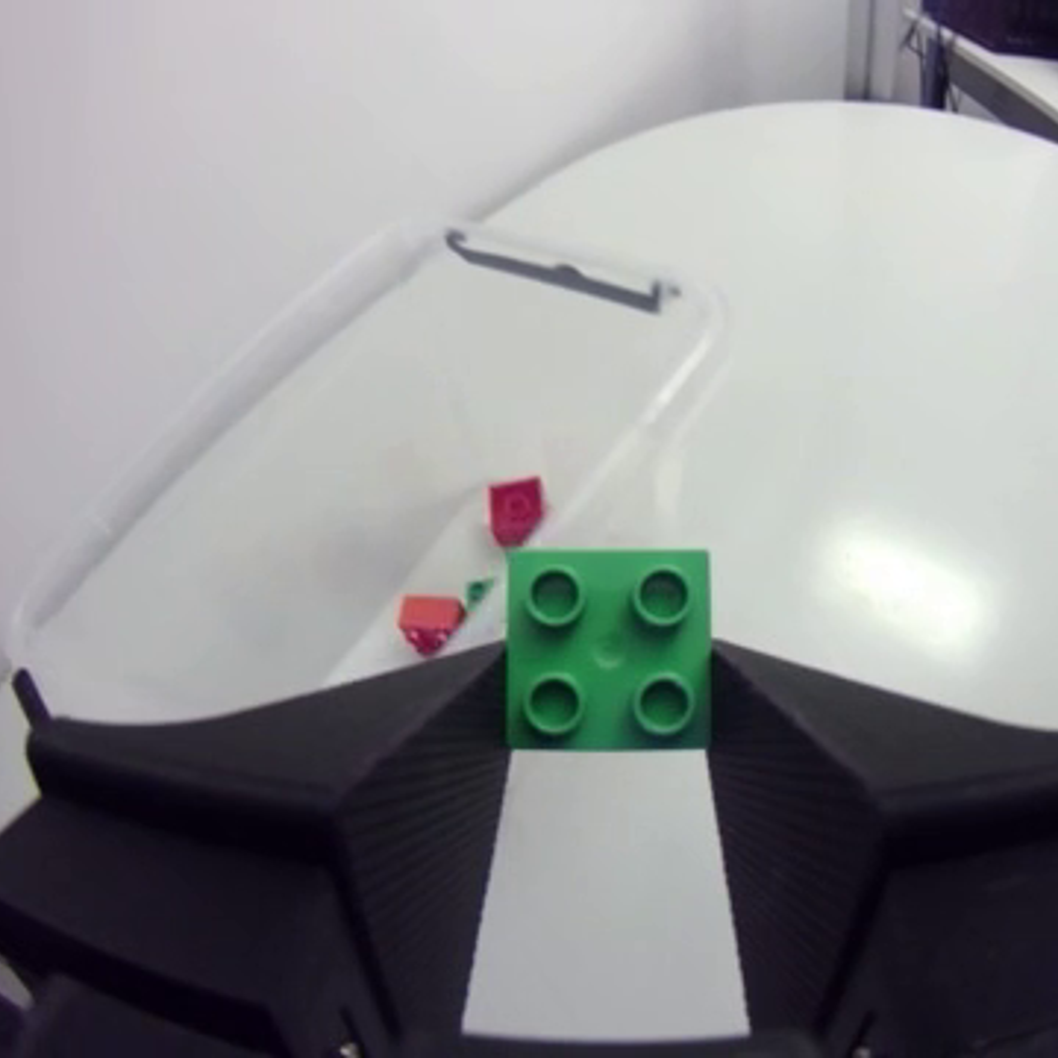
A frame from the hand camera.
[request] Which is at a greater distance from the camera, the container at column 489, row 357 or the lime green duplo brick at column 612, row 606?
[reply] The container.
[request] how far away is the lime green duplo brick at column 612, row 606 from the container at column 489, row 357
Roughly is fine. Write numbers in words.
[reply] Twenty-eight centimetres.
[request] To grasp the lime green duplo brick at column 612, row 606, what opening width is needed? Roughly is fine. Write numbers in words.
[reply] Three centimetres.
